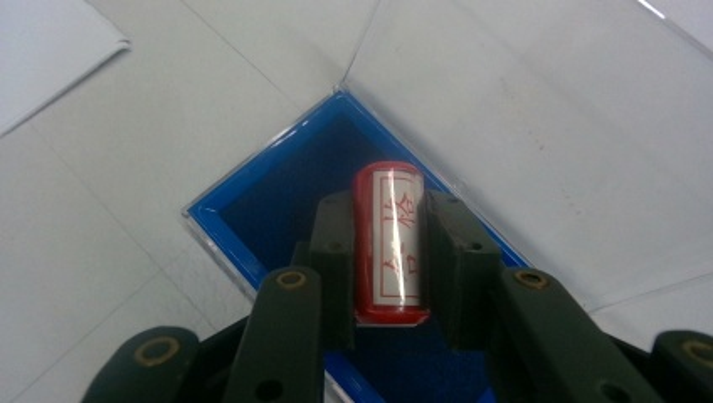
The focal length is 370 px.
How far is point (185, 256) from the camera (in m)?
0.15
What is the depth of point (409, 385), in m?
0.13
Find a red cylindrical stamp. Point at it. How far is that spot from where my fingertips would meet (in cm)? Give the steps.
Where the fingertips would meet: at (384, 222), depth ≈ 11.2 cm
Red cylindrical stamp: at (389, 224), depth ≈ 9.2 cm
Forward = object depth - fingertip depth = 9.2 - 11.2 = -2.0 cm
Right of the fingertips ≈ 0.0 cm
Down from the fingertips ≈ -0.1 cm
Total distance = √(forward² + right² + down²) = √((-2.0)² + 0.0² + (-0.1)²) = 2.0 cm
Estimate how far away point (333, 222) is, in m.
0.09
